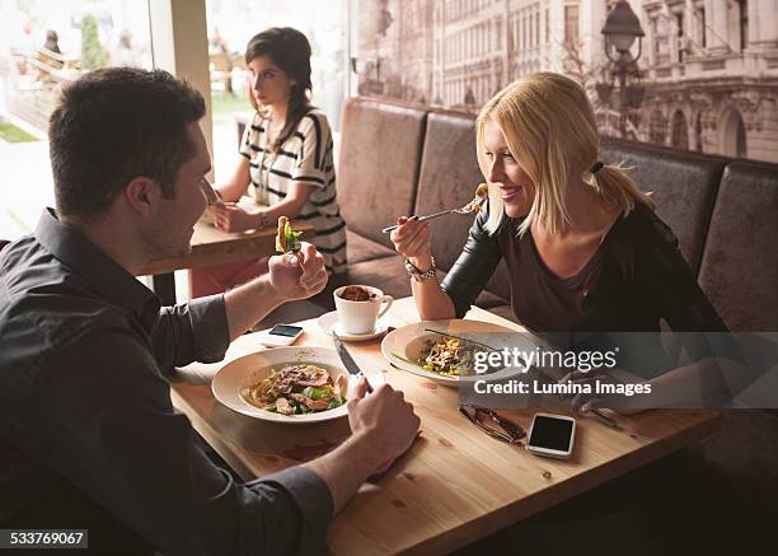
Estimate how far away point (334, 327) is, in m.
1.83
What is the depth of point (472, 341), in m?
1.74
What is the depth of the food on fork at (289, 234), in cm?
188.3
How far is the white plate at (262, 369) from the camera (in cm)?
157.3
